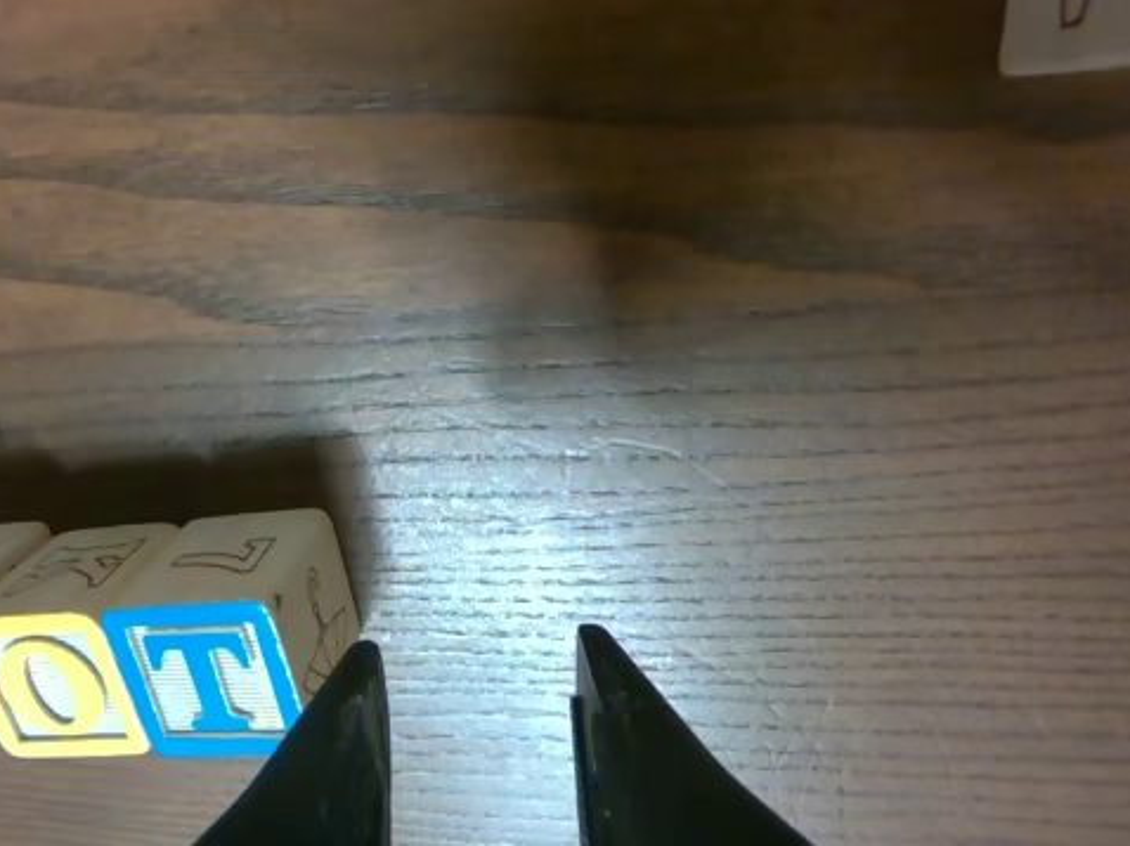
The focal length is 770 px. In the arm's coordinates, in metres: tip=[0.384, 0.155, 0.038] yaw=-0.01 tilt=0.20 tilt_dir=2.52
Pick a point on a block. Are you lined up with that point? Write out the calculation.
Block: pixel (232, 629)
Spot straight below the gripper: (501, 532)
Gap right in the image: about -0.038 m
Gap up in the image: about -0.005 m
Image right, in the arm's axes = (cos(yaw), sin(yaw)) = (cos(-0.01), sin(-0.01)) = (1.000, -0.010)
Image up, in the arm's axes = (-sin(yaw), cos(yaw)) = (0.010, 1.000)
Move = gap right * image right + gap up * image up = -0.038 * (1.000, -0.010) + (-0.005) * (0.010, 1.000) = (-0.038, -0.005) m
Goal = tip + move = (0.384, 0.155) + (-0.038, -0.005) = (0.346, 0.150) m
Length of the move = sqrt((-0.038)^2 + (-0.005)^2) = 0.038 m
Lined up (within 0.02 m)? 0.038 >= 0.02, so no
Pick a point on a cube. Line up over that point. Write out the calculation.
Cube: pixel (27, 634)
Spot straight below the gripper: (501, 532)
Gap right in the image: about -0.075 m
Gap up in the image: about -0.011 m
Image right, in the arm's axes = (cos(yaw), sin(yaw)) = (cos(-0.01), sin(-0.01)) = (1.000, -0.010)
Image up, in the arm's axes = (-sin(yaw), cos(yaw)) = (0.010, 1.000)
Move = gap right * image right + gap up * image up = -0.075 * (1.000, -0.010) + (-0.011) * (0.010, 1.000) = (-0.075, -0.010) m
Goal = tip + move = (0.384, 0.155) + (-0.075, -0.010) = (0.309, 0.145) m
Length of the move = sqrt((-0.075)^2 + (-0.010)^2) = 0.076 m
Already lined up (within 0.02 m)? 0.076 >= 0.02, so no
